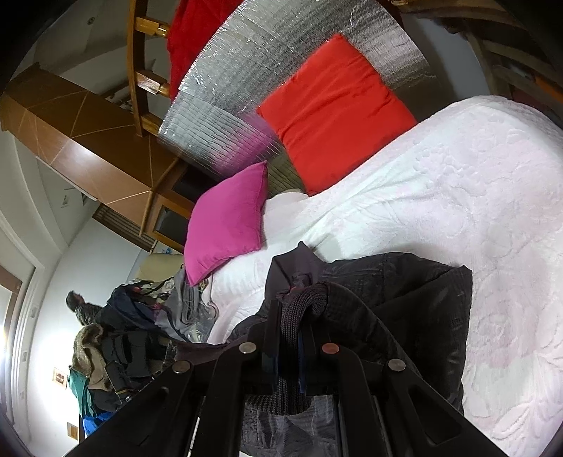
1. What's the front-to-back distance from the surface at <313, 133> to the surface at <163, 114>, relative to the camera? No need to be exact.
9 inches
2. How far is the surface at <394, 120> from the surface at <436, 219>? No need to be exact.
12 inches
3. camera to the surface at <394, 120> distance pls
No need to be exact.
16 inches
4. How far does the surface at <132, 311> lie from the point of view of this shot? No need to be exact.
30 inches
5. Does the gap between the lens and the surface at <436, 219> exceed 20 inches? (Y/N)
N
